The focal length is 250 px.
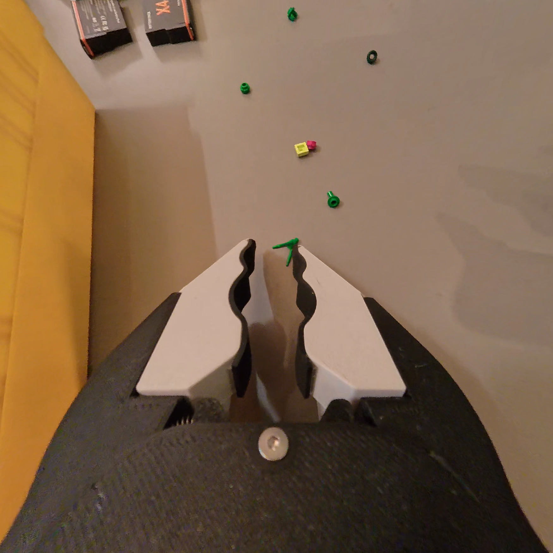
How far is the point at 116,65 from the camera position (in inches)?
8.40

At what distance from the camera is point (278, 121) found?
0.188m

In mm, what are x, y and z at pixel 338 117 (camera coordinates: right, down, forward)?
(47, -118, 185)

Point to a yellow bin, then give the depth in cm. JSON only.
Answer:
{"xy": [24, 197], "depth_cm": 12.2}

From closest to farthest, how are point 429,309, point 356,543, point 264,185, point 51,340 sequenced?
point 356,543, point 51,340, point 429,309, point 264,185

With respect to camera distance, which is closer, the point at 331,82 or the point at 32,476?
the point at 32,476

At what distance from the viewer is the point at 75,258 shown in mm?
151

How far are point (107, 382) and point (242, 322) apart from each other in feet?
0.127

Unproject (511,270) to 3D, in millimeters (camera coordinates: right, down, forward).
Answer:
(140, -4, 149)

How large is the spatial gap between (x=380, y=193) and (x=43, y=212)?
19.5 cm

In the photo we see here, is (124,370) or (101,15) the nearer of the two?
(124,370)

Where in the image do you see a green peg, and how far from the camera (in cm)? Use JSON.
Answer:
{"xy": [332, 200], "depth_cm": 16.4}

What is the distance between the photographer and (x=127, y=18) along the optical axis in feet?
0.746

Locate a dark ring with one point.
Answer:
[371,57]

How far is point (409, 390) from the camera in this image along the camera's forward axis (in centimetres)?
6.4

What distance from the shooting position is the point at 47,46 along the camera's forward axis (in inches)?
6.06

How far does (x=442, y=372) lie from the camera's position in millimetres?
68

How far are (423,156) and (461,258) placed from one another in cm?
7.5

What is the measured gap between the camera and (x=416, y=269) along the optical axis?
0.153 metres

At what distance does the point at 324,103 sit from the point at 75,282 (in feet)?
0.680
